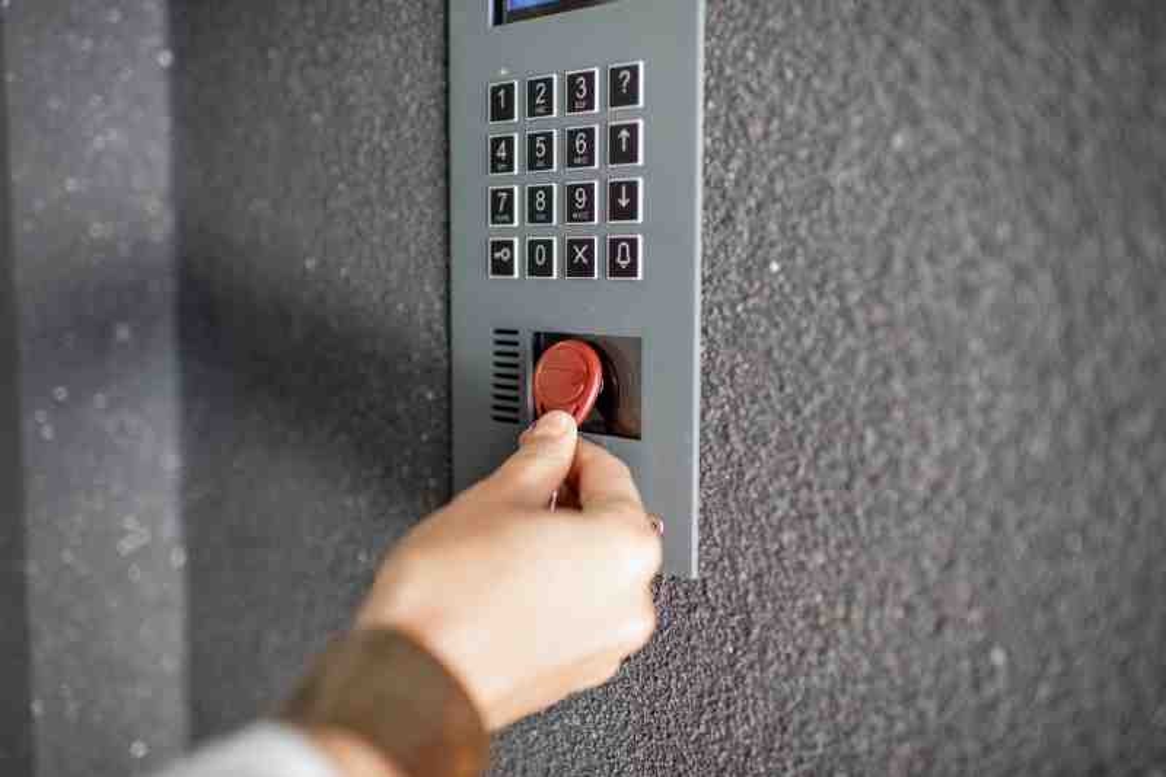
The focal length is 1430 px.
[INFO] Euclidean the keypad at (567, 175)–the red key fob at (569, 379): 9.1 centimeters
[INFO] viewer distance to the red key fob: 63.5 centimeters
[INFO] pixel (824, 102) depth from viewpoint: 58.0 centimeters
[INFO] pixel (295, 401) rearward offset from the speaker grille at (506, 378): 10.8 centimeters
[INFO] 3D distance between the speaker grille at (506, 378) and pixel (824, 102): 19.9 centimeters
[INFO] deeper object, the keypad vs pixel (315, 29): pixel (315, 29)
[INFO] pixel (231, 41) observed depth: 79.5 centimeters
